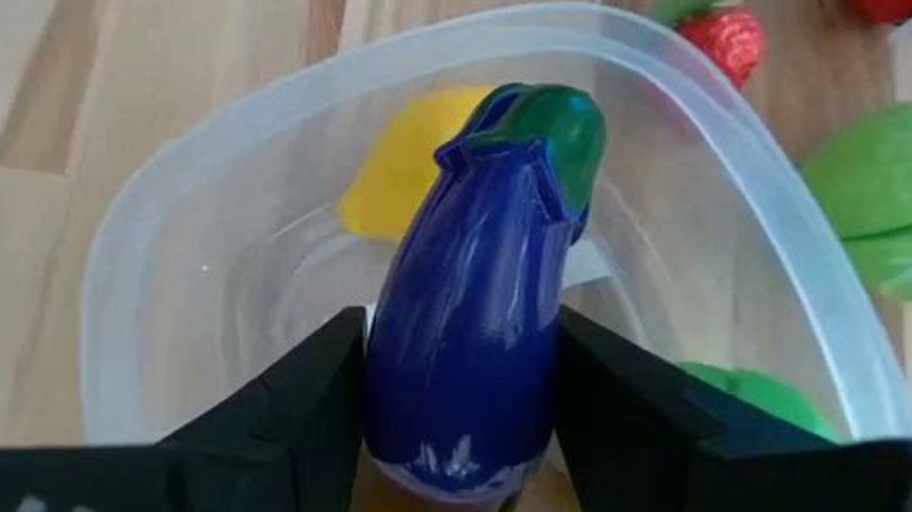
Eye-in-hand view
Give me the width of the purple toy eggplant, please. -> Roughly 1.1in.
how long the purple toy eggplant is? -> Roughly 2.8in.
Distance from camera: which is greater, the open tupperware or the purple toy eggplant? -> The open tupperware.
